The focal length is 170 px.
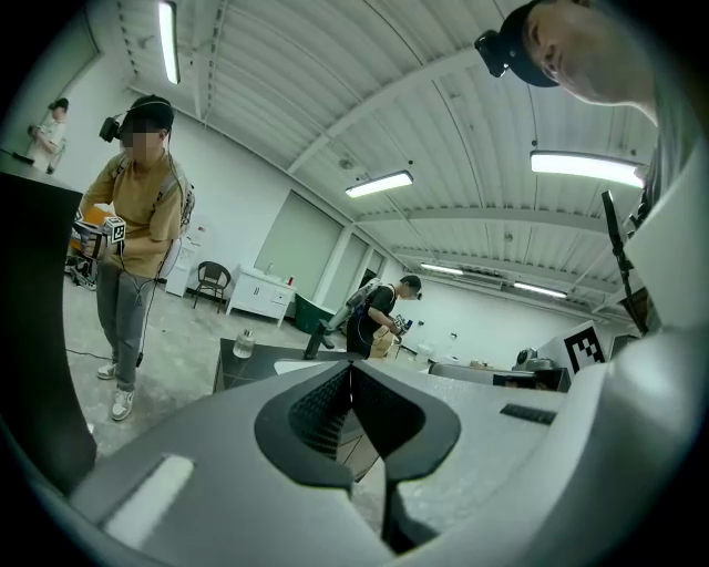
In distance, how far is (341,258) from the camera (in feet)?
13.797

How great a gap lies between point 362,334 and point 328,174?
2695 millimetres

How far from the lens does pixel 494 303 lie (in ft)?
12.949

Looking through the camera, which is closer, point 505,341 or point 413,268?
point 505,341

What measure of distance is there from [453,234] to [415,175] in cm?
155.1

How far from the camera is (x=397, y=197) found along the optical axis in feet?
8.664

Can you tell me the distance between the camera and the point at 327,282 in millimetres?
3966

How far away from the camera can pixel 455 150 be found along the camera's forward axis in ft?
4.396

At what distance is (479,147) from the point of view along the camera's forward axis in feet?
3.838

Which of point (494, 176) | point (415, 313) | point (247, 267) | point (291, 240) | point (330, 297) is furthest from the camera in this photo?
point (415, 313)

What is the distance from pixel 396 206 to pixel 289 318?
307.6 cm

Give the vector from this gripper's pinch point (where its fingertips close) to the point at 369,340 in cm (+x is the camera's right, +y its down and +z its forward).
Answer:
(15.3, 54.4, 155.1)

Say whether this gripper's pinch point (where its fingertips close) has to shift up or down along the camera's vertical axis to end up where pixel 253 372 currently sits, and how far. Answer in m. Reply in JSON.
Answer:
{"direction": "down", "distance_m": 0.227}

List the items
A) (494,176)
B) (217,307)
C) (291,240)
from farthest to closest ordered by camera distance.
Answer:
(291,240), (217,307), (494,176)

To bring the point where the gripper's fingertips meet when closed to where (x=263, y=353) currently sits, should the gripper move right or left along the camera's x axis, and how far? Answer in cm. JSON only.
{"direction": "left", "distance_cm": 35.2}

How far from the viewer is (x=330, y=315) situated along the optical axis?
3.413 m

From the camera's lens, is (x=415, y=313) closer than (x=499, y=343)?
No

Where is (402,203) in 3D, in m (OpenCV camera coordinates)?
(0.864, -1.405, 2.733)

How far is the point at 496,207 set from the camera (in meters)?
1.776

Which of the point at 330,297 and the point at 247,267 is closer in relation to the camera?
the point at 247,267

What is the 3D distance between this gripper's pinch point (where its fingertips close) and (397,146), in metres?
2.251

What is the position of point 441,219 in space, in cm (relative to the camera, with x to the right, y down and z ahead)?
(139.6, -100.1, 239.7)

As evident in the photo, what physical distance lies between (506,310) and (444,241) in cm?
283.0

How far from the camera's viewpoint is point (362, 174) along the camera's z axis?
227.7cm

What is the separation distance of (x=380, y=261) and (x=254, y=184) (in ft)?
12.985

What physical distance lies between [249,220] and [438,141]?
9.880ft

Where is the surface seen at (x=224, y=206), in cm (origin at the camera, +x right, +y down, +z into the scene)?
(-214.0, -126.1, 222.2)
